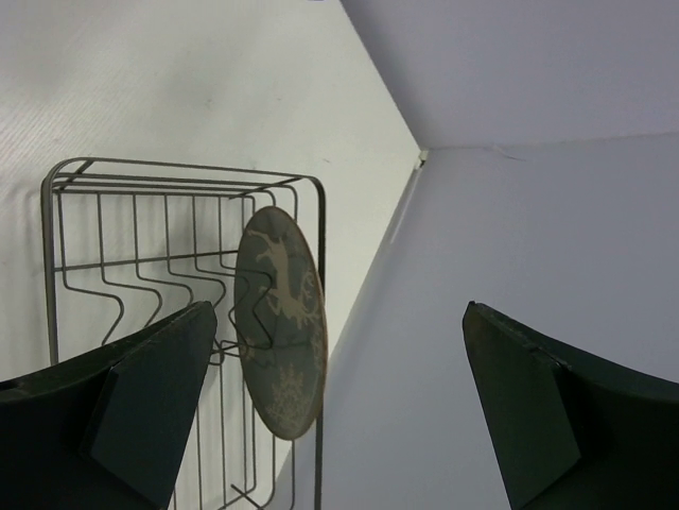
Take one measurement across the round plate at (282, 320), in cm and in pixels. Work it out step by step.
Physical size ≈ 20.5 cm
Opposite edges: (267, 206), (293, 440)
Size in pixels = √((293 - 267)² + (440 - 206)²) = 235 px
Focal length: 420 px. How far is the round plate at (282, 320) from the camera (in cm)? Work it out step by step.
Distance = focal length × physical size / size in pixels = 420 × 20.5 / 235 = 36.6 cm
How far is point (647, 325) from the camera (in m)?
0.467
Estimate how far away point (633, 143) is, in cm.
60.2
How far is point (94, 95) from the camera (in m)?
0.361
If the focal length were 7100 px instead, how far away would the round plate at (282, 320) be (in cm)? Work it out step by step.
Distance = focal length × physical size / size in pixels = 7100 × 20.5 / 235 = 619.4 cm
